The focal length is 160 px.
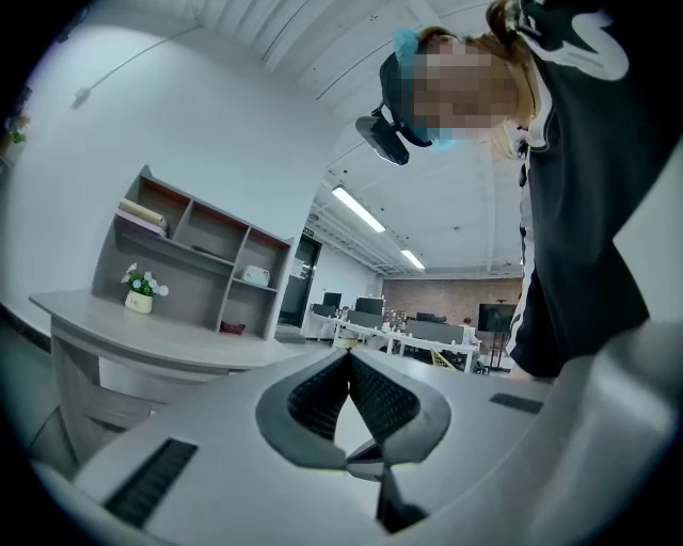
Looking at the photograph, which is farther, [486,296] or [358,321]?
[486,296]

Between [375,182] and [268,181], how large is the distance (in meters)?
1.807

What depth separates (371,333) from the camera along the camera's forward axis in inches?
99.87

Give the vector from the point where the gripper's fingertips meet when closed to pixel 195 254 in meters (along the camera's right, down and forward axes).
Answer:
(-0.717, -0.136, 0.500)

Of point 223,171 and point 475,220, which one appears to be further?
point 475,220

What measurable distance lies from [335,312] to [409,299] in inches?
113.59

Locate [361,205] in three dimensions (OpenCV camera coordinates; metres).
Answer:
(0.251, -0.963, 2.225)

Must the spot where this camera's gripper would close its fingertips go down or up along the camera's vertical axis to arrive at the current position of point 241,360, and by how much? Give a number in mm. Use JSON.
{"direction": "down", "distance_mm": 249}

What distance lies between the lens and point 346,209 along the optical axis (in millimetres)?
2996

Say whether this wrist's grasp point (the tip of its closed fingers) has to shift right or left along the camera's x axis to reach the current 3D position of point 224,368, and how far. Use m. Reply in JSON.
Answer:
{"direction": "left", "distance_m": 0.396}

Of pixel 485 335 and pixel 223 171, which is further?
pixel 485 335

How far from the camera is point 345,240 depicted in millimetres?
4291

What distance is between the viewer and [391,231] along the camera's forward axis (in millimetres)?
3462

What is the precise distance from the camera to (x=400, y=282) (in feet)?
17.775

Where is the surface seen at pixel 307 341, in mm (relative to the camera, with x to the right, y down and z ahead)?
(-902, 1764, 3797)

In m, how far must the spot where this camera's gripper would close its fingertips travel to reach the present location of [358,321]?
2.901

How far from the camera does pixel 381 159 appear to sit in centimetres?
183.7

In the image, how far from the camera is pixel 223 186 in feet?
2.402

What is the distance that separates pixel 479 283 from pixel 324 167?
16.296ft

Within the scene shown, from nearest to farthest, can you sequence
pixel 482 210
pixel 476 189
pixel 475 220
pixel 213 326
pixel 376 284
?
1. pixel 213 326
2. pixel 476 189
3. pixel 482 210
4. pixel 475 220
5. pixel 376 284

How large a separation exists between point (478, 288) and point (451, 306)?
3.085ft

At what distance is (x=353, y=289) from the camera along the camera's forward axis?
500.8 cm

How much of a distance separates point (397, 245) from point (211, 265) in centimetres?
354.6

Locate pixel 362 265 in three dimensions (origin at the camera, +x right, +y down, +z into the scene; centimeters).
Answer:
(61.5, -22.1, 533.4)

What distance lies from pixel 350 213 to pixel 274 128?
2.285 metres

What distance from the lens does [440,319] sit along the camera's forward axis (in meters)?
2.703

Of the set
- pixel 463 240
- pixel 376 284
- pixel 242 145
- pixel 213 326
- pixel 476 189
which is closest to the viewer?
pixel 213 326
